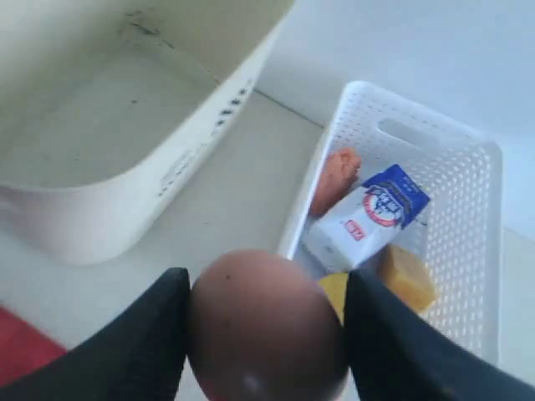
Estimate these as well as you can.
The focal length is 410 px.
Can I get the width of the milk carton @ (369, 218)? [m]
Around 0.050m, I'd say.

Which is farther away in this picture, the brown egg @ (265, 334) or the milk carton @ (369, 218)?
The more distant is the milk carton.

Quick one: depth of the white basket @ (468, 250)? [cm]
The white basket @ (468, 250) sits about 32.1cm away.

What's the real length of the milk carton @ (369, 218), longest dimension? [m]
Maybe 0.108m.

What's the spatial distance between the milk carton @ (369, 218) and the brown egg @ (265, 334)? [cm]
It's about 24.8cm.

